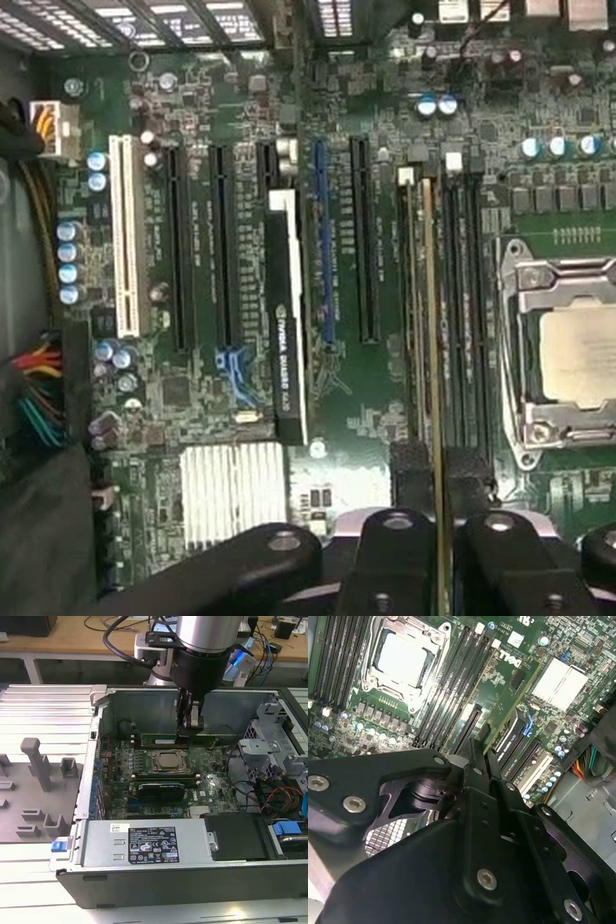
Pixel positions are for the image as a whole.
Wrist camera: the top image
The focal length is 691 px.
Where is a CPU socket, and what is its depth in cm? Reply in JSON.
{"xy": [588, 353], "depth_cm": 30.2}
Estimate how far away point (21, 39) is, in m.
0.27
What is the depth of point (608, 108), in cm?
31.3
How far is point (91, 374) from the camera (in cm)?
29.7
